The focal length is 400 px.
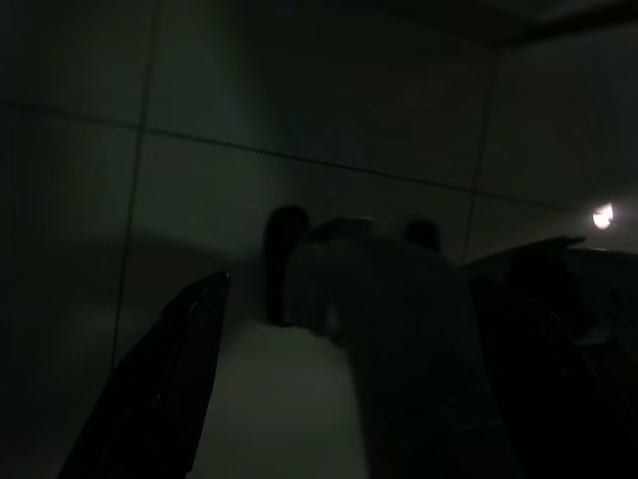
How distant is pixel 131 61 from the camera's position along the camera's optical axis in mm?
479

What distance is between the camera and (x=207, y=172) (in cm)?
52.1

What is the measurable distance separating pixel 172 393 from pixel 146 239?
47.6 centimetres

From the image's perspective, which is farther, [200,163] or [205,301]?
[200,163]

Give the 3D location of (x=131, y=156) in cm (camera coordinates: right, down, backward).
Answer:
(-23.4, -10.6, -49.0)

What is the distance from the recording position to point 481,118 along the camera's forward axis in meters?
0.663

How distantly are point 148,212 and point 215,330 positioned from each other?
0.453m

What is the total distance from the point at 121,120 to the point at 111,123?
0.012m

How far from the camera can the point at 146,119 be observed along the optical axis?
491 mm

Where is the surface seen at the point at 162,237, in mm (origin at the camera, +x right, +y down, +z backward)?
(-203, -7, -512)

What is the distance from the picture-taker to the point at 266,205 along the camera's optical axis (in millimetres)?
550

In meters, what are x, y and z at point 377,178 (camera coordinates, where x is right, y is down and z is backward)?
(0.084, -0.097, -0.604)

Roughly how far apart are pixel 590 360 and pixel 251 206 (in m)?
0.497

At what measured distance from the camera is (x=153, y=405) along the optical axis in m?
0.068

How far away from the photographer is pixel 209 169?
52.2 cm

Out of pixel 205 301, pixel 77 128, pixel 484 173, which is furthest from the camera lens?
pixel 484 173

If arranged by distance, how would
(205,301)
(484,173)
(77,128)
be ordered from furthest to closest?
(484,173) > (77,128) > (205,301)

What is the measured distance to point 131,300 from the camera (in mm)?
510

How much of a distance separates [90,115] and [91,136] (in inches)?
0.97

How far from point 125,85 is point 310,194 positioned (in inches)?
10.59

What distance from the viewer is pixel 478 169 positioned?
0.670 metres

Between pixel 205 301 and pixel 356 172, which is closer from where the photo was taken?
pixel 205 301

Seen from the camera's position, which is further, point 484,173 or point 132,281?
point 484,173
